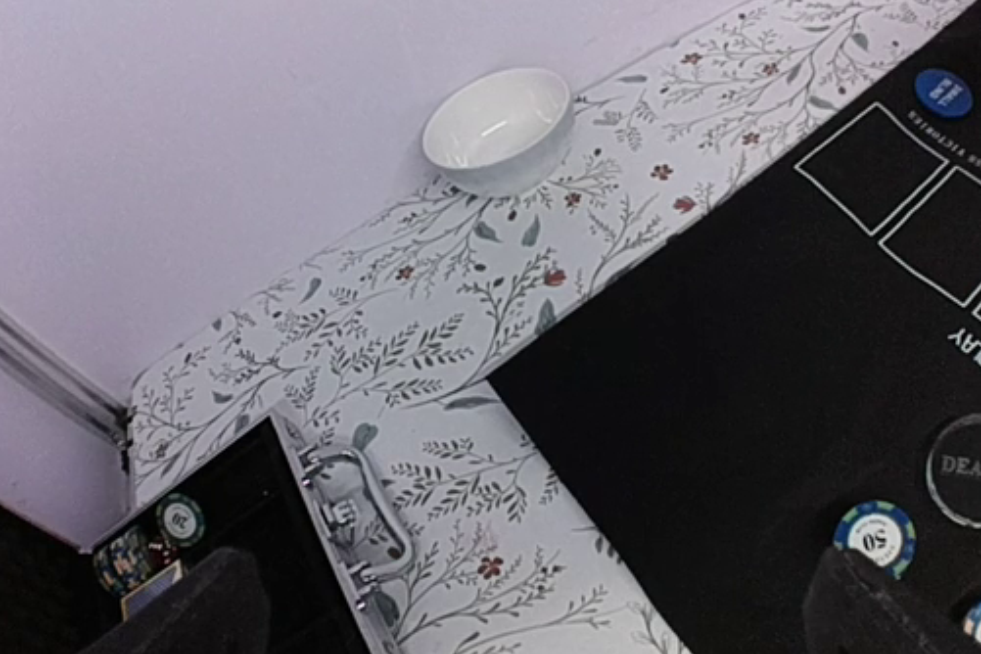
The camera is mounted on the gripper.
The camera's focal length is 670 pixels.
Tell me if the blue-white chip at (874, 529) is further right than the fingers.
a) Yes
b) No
a
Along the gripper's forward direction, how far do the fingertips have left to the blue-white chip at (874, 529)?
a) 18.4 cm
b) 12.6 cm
b
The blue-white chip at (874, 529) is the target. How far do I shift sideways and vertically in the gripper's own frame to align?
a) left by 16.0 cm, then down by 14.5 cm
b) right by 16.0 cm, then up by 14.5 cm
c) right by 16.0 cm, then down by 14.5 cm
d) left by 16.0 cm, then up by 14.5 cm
c
